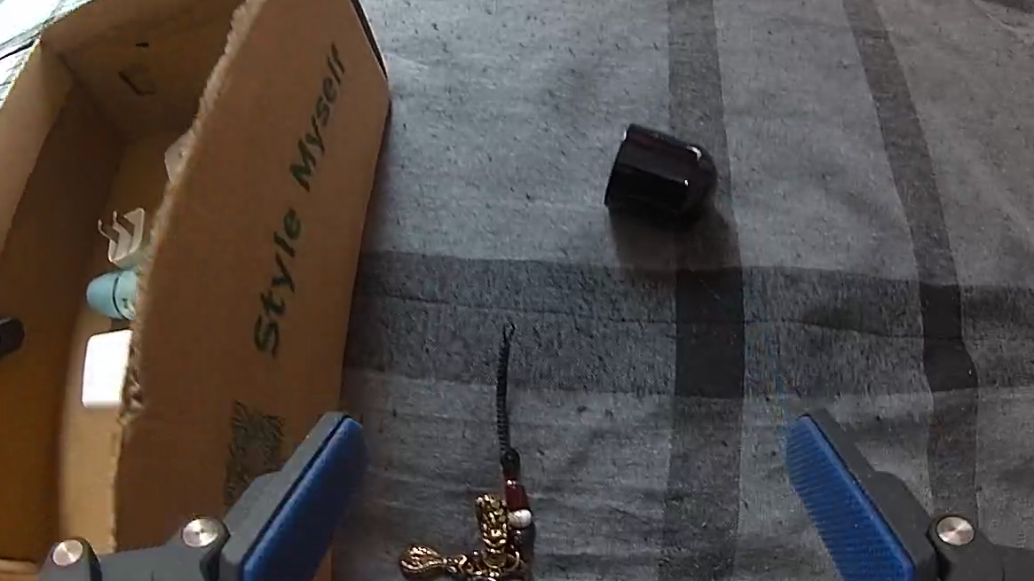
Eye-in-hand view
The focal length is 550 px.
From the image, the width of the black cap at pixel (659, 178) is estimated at 4cm.
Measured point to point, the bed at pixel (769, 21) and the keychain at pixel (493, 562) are 31cm apart.
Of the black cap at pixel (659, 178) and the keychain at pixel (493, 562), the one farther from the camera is the black cap.
